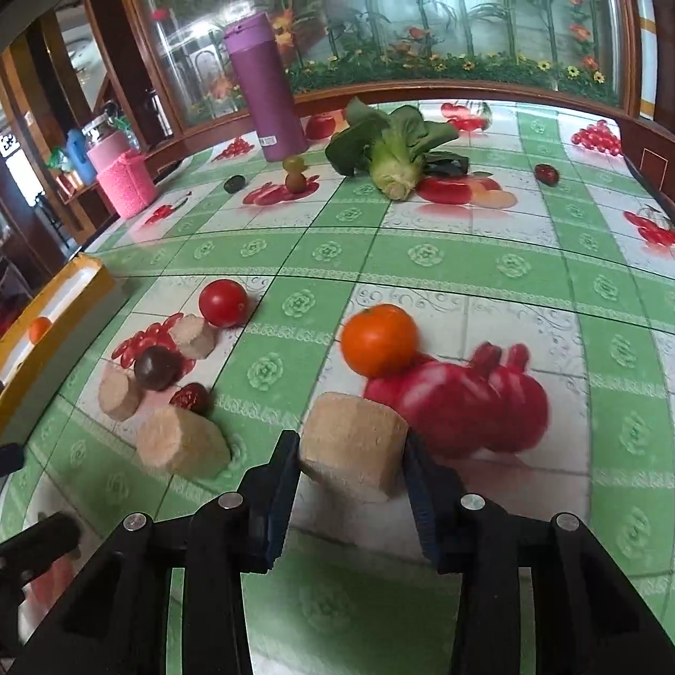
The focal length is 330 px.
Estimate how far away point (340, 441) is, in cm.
10.3
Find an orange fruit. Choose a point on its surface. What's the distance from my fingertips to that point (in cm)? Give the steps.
Where the fingertips would meet: at (350, 444), depth ≈ 12.9 cm
Orange fruit: at (380, 340), depth ≈ 13.5 cm
Forward = object depth − fingertip depth = 13.5 − 12.9 = 0.6 cm
Right of the fingertips ≈ 1.2 cm
Down from the fingertips ≈ -4.2 cm
Total distance = √(forward² + right² + down²) = √(0.6² + 1.2² + (-4.2)²) = 4.4 cm
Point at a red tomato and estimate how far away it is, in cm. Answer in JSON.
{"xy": [223, 303], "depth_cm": 17.8}
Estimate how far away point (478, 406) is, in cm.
13.7
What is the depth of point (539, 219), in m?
0.210
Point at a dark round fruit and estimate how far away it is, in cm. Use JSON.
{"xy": [157, 367], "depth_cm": 16.8}
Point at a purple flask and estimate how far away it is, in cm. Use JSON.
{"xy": [271, 91], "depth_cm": 30.2}
